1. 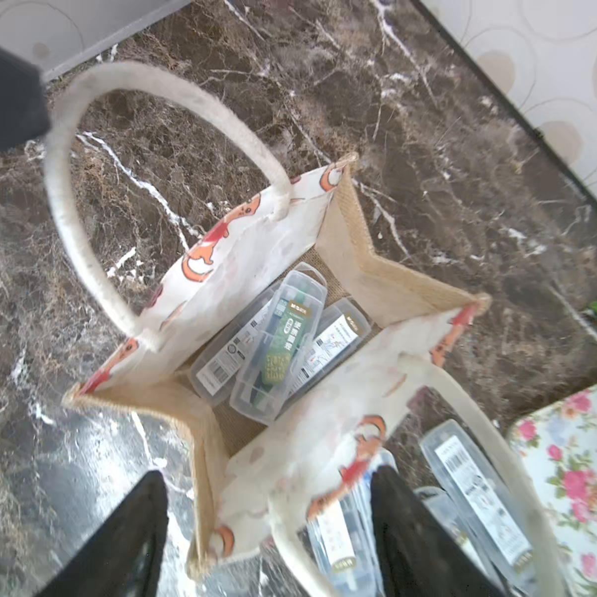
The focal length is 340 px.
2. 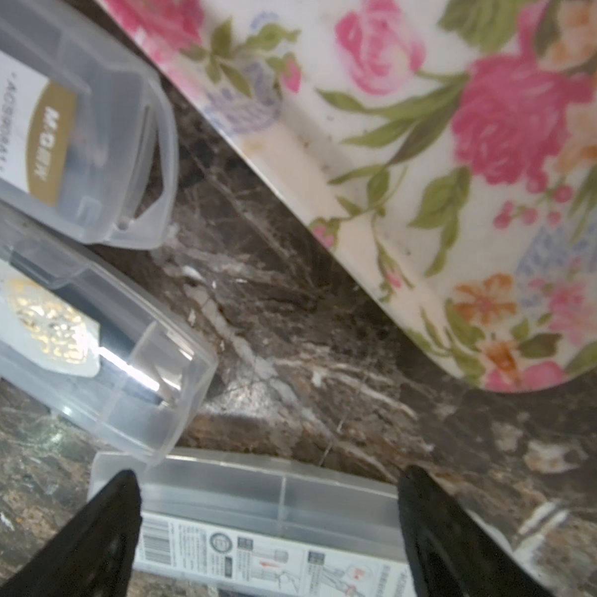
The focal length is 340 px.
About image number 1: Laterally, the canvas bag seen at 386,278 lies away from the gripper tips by 78 mm to the right.
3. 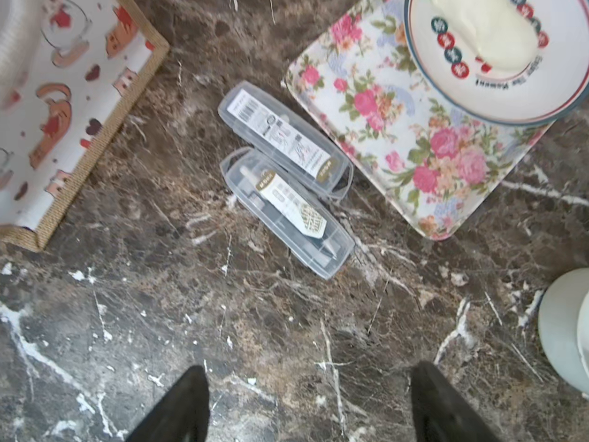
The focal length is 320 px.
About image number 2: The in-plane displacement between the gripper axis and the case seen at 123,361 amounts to 41 mm to the left and 32 mm up.
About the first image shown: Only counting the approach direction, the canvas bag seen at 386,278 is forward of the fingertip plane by 145 mm.
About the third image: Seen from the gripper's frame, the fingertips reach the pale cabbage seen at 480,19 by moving 153 mm to the right, 98 mm up and 264 mm forward.
